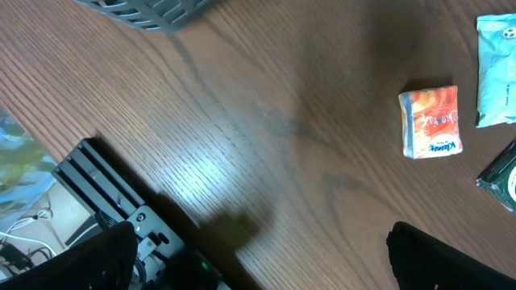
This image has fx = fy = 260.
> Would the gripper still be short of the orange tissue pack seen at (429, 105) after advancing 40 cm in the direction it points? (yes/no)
No.
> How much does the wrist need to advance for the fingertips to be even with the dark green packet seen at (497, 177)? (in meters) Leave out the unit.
0.172
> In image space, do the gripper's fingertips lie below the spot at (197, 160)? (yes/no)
Yes.
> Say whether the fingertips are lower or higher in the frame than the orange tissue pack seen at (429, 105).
Lower.
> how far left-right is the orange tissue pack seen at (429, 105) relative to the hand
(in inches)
right by 6.9
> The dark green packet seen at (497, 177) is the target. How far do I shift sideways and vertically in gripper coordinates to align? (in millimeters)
right by 263 and down by 86
